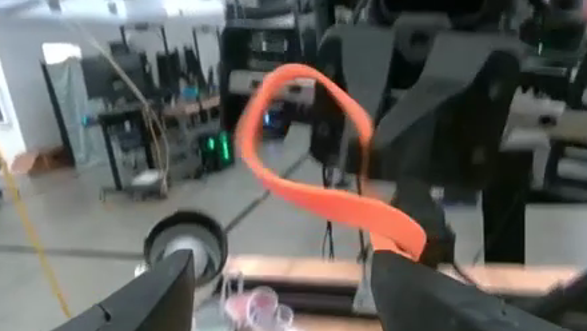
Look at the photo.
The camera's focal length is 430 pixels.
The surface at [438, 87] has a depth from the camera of 0.5 feet.
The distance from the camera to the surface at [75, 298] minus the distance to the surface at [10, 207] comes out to -7.4 feet.
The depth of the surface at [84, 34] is 17.5 feet.
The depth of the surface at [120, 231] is 11.7 feet.
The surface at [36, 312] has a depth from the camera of 7.8 feet.
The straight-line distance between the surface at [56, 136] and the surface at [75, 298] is 12.7 feet.
